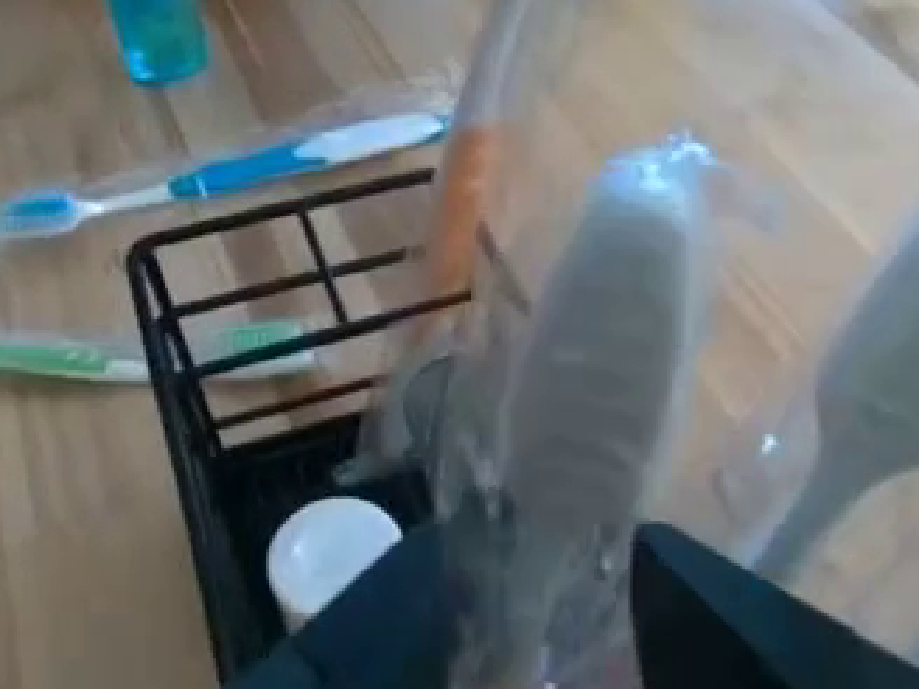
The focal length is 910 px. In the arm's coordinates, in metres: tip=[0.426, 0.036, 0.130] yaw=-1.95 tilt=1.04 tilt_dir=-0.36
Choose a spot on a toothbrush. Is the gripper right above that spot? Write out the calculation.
Toothbrush: pixel (46, 214)
Going straight down, the gripper lands at: (553, 553)
Offset right in the image ≈ -0.167 m
Offset up in the image ≈ 0.204 m
Image right, in the arm's axes = (cos(yaw), sin(yaw)) = (cos(-1.95), sin(-1.95)) = (-0.370, -0.929)
Image up, in the arm's axes = (-sin(yaw), cos(yaw)) = (0.929, -0.370)
Move = offset right * image right + offset up * image up = -0.167 * (-0.370, -0.929) + 0.204 * (0.929, -0.370) = (0.251, 0.080) m
Goal = tip + move = (0.426, 0.036) + (0.251, 0.080) = (0.677, 0.116) m
Distance to move = sqrt(0.251^2 + 0.080^2) = 0.263 m
Lined up (within 0.02 m)? 0.263 >= 0.02, so no
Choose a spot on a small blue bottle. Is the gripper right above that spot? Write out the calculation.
Small blue bottle: pixel (141, 12)
Going straight down, the gripper lands at: (553, 553)
Offset right in the image ≈ -0.148 m
Offset up in the image ≈ 0.303 m
Image right, in the arm's axes = (cos(yaw), sin(yaw)) = (cos(-1.95), sin(-1.95)) = (-0.370, -0.929)
Image up, in the arm's axes = (-sin(yaw), cos(yaw)) = (0.929, -0.370)
Move = offset right * image right + offset up * image up = -0.148 * (-0.370, -0.929) + 0.303 * (0.929, -0.370) = (0.336, 0.025) m
Goal = tip + move = (0.426, 0.036) + (0.336, 0.025) = (0.762, 0.061) m
Distance to move = sqrt(0.336^2 + 0.025^2) = 0.337 m
Lined up (within 0.02 m)? 0.337 >= 0.02, so no
